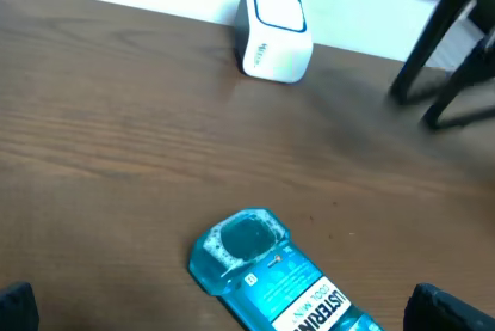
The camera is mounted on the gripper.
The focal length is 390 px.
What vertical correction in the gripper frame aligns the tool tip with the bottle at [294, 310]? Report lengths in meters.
0.110 m down
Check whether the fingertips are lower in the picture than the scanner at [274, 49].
yes
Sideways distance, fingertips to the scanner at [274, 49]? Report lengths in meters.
0.068 m right
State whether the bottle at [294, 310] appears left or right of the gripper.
right
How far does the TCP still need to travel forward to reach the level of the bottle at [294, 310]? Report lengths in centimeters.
10.3 cm
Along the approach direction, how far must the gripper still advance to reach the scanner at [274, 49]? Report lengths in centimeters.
42.2 cm
